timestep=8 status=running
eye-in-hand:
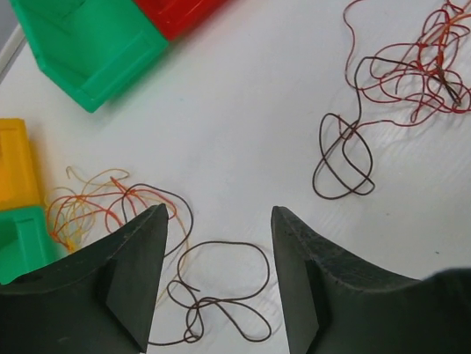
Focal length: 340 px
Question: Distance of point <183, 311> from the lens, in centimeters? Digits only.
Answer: 33.5

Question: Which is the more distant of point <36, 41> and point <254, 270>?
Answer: point <36, 41>

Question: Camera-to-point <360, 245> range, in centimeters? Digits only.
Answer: 28.6

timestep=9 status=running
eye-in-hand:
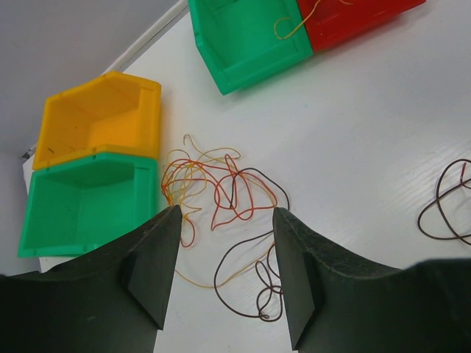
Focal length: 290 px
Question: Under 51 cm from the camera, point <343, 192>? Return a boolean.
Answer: true

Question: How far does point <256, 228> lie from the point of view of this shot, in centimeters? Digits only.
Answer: 33.0

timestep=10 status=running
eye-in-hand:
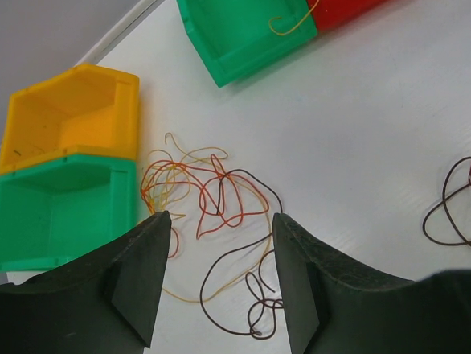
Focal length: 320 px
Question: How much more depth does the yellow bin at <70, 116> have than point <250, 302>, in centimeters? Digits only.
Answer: 17.1

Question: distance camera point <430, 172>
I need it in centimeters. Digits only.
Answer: 27.5

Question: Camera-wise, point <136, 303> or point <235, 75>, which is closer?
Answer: point <136, 303>

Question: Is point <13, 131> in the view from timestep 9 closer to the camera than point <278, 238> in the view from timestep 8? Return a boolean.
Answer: false

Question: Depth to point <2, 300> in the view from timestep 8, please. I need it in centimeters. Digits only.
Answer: 4.2

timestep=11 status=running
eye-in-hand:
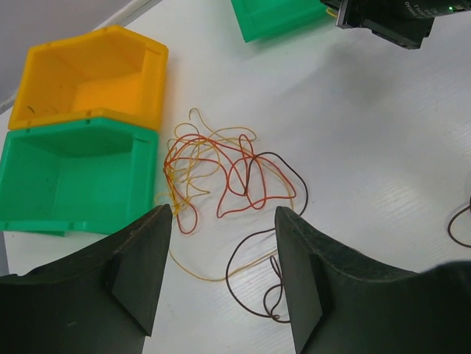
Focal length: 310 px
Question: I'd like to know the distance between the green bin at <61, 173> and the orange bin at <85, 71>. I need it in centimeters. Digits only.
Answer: 14.8

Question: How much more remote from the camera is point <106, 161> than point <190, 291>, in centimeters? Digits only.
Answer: 8.1

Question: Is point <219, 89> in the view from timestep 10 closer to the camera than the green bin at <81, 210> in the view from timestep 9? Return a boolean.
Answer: true

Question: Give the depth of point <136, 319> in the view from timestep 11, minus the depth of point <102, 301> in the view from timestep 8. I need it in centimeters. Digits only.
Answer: 2.4

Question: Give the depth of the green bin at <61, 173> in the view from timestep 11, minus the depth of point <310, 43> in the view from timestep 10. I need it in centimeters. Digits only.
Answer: 6.3

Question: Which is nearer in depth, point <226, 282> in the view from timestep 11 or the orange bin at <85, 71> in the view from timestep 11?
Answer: point <226, 282> in the view from timestep 11

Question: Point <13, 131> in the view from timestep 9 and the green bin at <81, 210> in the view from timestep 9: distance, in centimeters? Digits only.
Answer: 25.1

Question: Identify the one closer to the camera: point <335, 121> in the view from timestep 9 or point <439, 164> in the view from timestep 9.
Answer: point <439, 164> in the view from timestep 9

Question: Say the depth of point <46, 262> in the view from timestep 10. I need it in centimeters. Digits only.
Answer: 32.2

